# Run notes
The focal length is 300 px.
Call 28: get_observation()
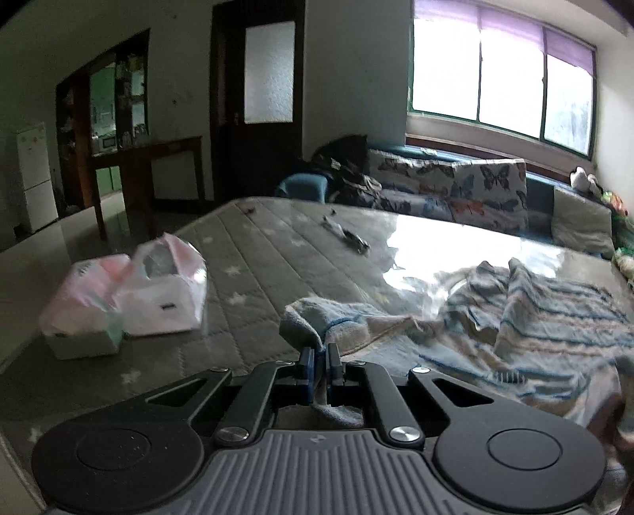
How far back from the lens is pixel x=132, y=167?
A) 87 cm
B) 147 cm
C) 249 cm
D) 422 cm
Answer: C) 249 cm
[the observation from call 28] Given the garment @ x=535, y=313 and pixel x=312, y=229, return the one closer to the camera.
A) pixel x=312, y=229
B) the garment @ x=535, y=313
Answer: B) the garment @ x=535, y=313
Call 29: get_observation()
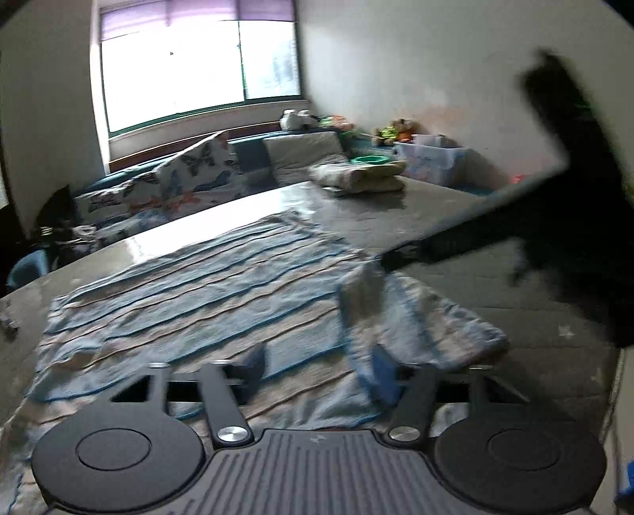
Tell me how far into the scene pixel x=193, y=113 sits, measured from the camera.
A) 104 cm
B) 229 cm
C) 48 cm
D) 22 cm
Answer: B) 229 cm
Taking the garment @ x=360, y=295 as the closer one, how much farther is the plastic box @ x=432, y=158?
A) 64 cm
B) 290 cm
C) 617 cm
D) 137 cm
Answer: D) 137 cm
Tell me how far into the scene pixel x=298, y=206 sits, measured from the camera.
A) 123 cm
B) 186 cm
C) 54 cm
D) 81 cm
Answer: C) 54 cm
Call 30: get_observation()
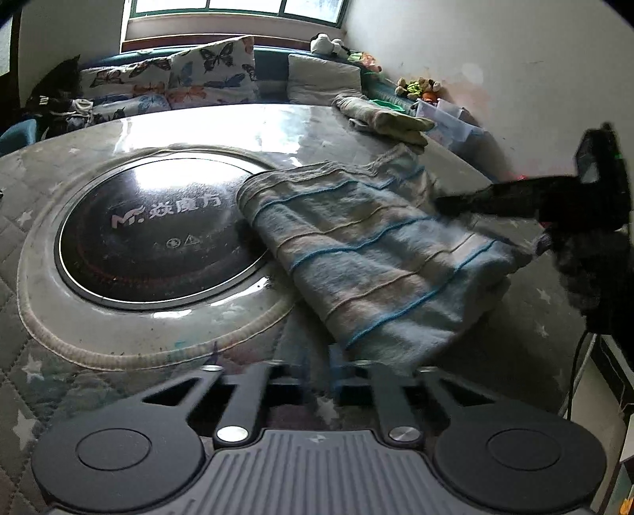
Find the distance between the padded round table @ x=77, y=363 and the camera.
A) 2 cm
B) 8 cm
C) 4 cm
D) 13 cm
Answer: D) 13 cm
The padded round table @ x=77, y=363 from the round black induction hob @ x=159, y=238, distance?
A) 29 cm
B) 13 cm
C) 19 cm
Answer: B) 13 cm
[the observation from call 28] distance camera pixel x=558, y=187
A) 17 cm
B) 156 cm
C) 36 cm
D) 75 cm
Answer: B) 156 cm
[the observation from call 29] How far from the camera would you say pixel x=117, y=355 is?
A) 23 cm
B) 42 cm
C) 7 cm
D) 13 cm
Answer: A) 23 cm
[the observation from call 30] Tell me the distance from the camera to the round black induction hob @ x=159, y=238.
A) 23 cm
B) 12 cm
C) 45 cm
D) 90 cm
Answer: A) 23 cm
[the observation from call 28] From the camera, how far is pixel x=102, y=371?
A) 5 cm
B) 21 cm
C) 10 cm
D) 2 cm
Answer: B) 21 cm
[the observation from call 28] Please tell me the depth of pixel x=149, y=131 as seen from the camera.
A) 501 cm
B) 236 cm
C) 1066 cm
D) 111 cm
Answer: B) 236 cm
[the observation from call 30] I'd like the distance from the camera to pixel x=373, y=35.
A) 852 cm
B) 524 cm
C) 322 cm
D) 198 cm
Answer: D) 198 cm
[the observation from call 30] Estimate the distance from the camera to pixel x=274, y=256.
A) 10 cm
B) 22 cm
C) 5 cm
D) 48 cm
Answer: B) 22 cm
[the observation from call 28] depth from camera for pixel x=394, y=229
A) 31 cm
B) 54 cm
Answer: B) 54 cm
